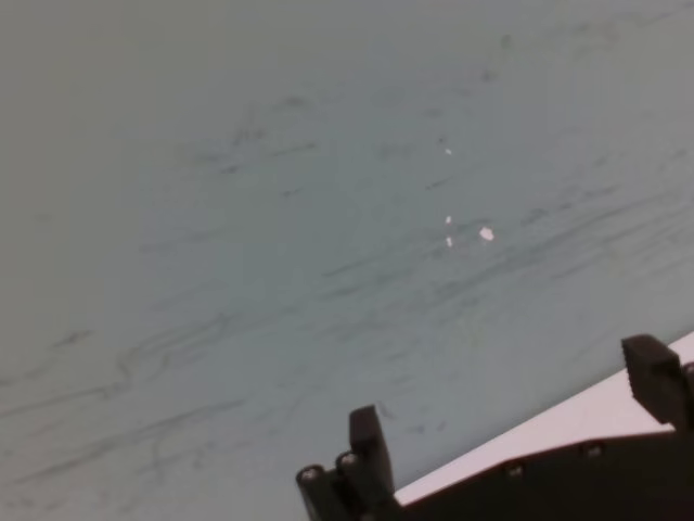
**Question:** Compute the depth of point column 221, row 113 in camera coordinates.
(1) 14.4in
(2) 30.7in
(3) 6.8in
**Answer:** (1) 14.4in

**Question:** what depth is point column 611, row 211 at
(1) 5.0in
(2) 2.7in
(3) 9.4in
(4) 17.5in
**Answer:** (4) 17.5in

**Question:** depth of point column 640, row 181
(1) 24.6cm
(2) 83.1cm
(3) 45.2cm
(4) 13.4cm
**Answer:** (3) 45.2cm

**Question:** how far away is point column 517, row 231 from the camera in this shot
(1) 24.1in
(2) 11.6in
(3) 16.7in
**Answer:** (3) 16.7in

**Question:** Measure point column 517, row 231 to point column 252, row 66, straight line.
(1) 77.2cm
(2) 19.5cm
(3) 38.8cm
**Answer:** (2) 19.5cm

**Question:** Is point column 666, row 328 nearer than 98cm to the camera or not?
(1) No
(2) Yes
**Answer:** (2) Yes

